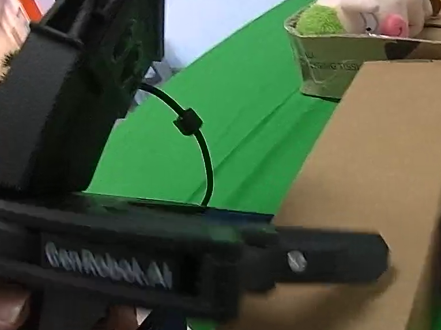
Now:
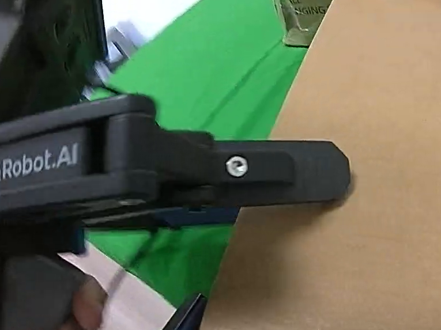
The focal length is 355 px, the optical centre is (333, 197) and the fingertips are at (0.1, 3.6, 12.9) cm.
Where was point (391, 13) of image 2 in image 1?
[399, 84]
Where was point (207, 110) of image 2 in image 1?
[230, 147]
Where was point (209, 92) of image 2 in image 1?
[235, 127]
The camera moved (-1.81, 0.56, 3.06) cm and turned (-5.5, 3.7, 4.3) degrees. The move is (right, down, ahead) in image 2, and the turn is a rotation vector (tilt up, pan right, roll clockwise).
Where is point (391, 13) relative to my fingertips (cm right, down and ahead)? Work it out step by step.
Same point in image 1: (399, 84)
Lens distortion: too large to triangulate
Estimated depth ≈ 18.1 cm
Right of the camera ≈ 3.3 cm
Down from the camera ≈ -10.5 cm
Offset = (right, down, depth) − fingertips = (3.3, -10.5, 18.1) − (0.1, 3.6, 12.9) = (3.2, -14.1, 5.2) cm
Would the fingertips close on that exact spot? no
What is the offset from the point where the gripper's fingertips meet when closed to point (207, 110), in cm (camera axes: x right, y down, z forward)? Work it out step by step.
Same point in image 1: (230, 147)
Lens distortion: too large to triangulate
Estimated depth ≈ 28.0 cm
Right of the camera ≈ -10.7 cm
Down from the camera ≈ -7.3 cm
Offset = (right, down, depth) − fingertips = (-10.7, -7.3, 28.0) − (0.1, 3.6, 12.9) = (-10.8, -10.9, 15.1) cm
Would the fingertips close on that exact spot? no
